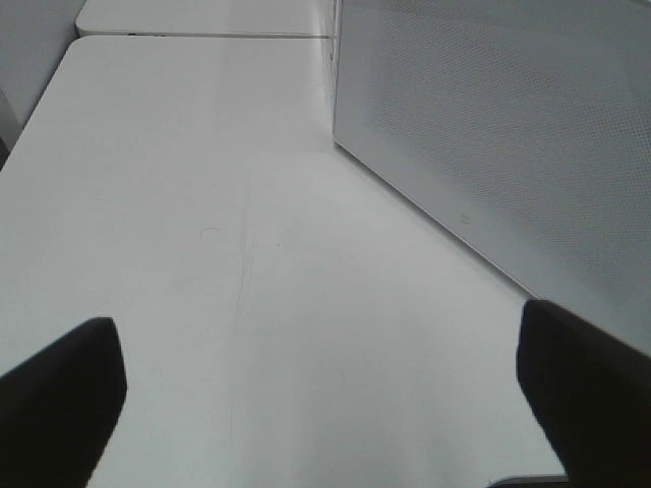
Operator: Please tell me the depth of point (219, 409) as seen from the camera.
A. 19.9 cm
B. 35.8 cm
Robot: B.
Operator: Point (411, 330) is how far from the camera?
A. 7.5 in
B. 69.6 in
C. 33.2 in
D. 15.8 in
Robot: D.
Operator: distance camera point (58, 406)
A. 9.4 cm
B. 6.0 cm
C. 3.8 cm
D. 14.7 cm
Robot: A.
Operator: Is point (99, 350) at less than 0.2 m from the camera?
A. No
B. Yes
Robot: B.
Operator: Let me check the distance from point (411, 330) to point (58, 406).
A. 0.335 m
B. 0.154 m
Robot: A.
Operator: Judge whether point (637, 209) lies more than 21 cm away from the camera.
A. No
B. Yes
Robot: B.
